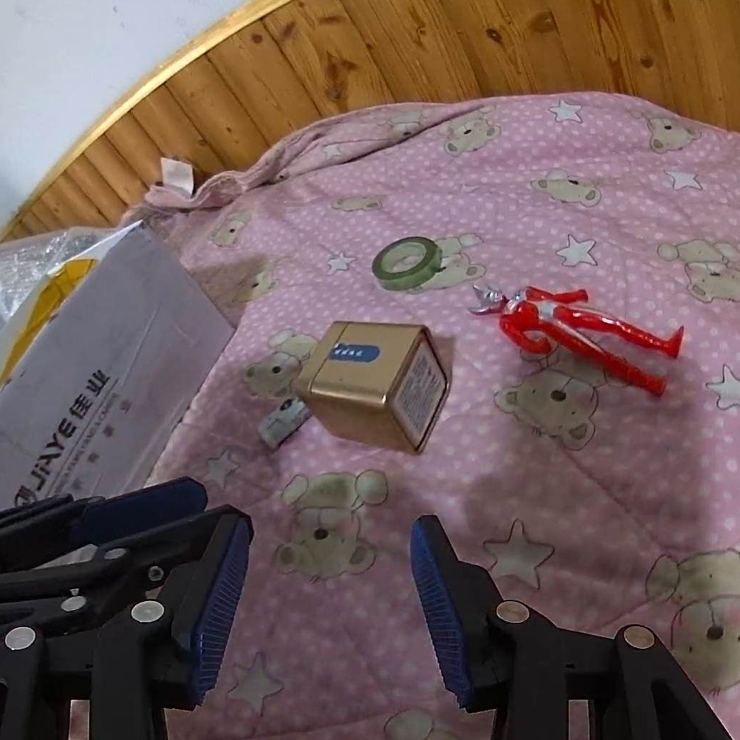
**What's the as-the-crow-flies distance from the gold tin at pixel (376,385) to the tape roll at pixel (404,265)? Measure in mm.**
141 mm

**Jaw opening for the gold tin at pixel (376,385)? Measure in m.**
0.070 m

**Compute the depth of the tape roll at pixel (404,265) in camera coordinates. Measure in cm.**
28.7 cm

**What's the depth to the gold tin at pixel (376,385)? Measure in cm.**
18.2 cm

